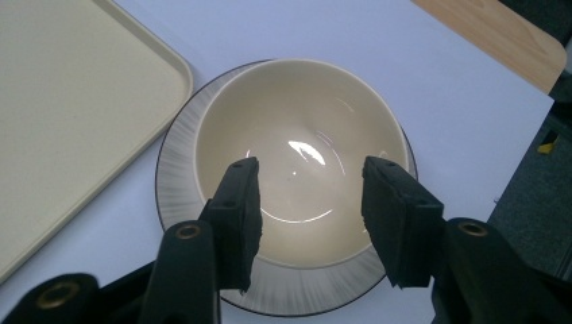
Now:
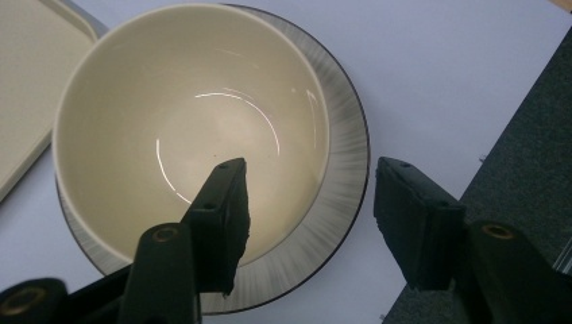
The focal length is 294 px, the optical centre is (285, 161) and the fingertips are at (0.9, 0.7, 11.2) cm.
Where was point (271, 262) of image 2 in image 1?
[306, 284]
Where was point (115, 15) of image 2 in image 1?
[208, 66]
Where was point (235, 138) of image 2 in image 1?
[307, 166]
